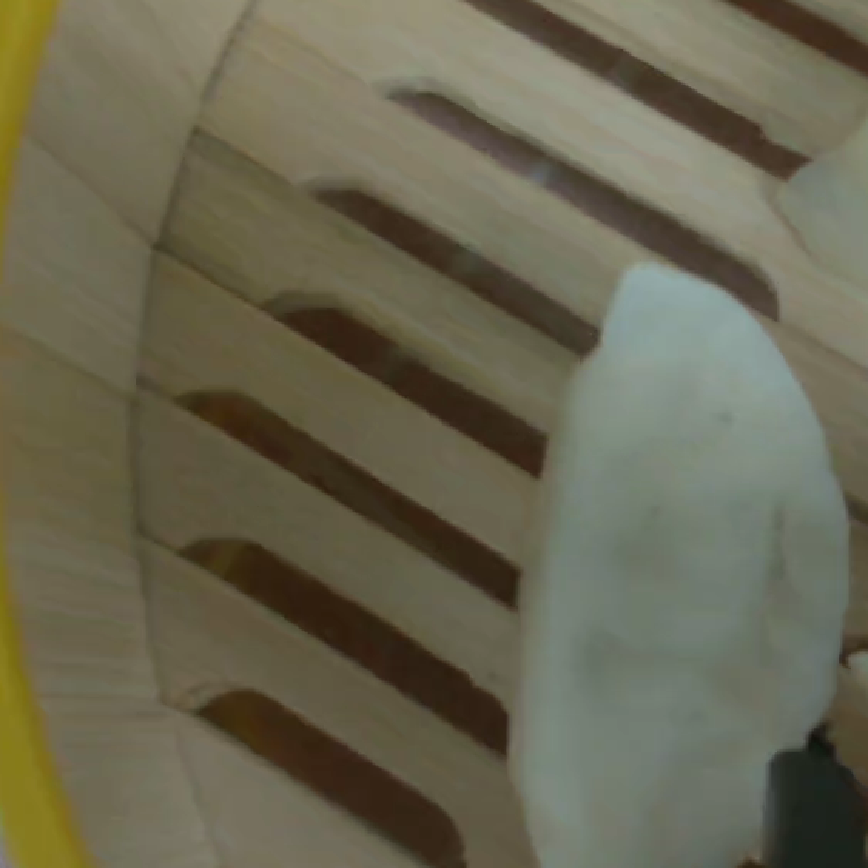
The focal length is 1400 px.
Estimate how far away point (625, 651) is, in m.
0.13
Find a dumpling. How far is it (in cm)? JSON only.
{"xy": [685, 575], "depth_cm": 13.4}
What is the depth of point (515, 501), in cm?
15.2
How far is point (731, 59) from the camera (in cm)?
15.4
